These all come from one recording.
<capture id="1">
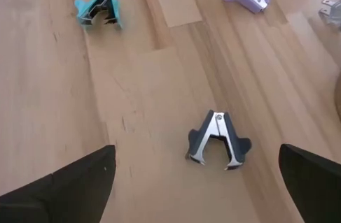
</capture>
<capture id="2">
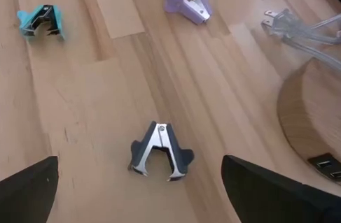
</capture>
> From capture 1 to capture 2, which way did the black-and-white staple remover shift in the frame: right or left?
left
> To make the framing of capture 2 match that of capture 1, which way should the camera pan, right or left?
left
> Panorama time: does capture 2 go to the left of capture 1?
no
